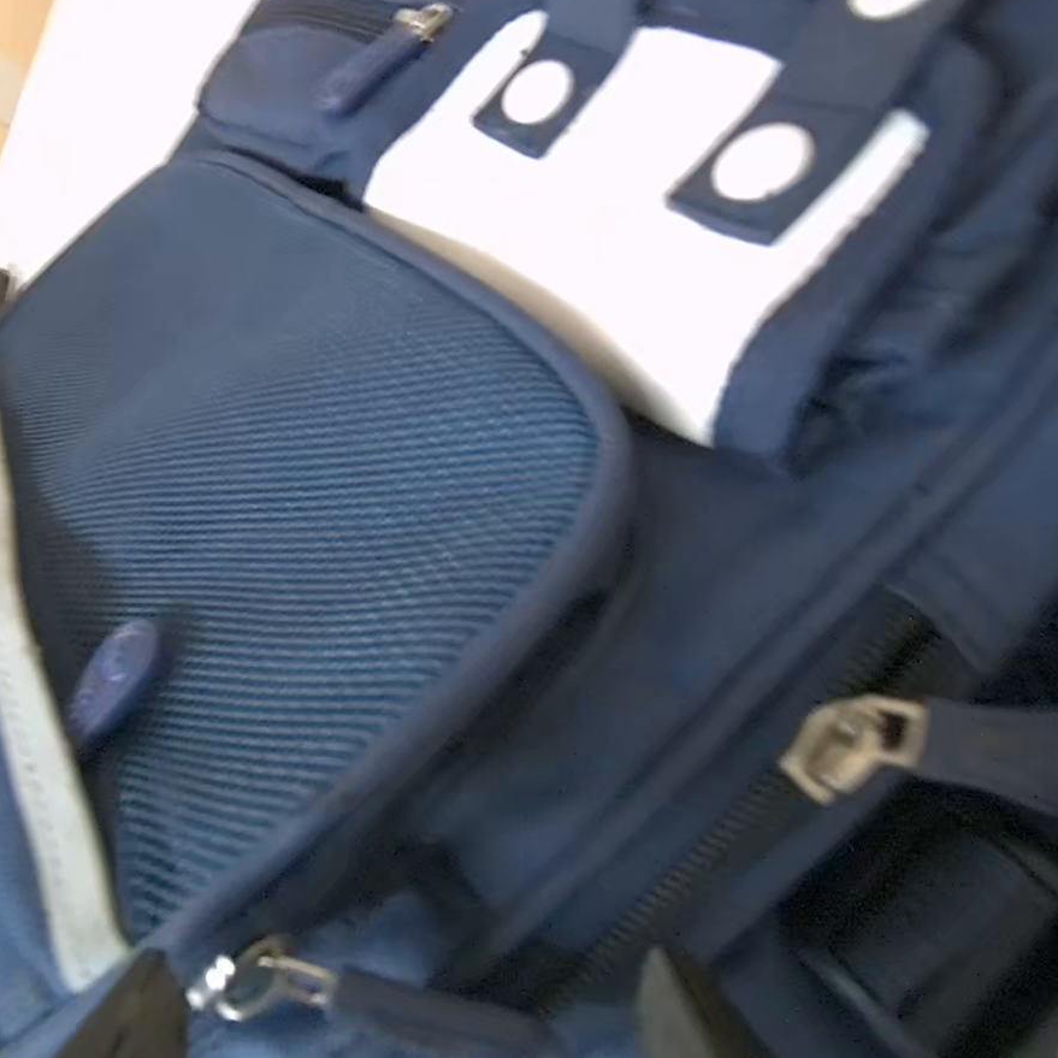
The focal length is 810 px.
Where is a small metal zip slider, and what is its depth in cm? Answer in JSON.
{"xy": [420, 23], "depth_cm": 20.8}
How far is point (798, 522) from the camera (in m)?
0.118
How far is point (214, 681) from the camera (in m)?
0.139
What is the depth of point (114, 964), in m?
0.120
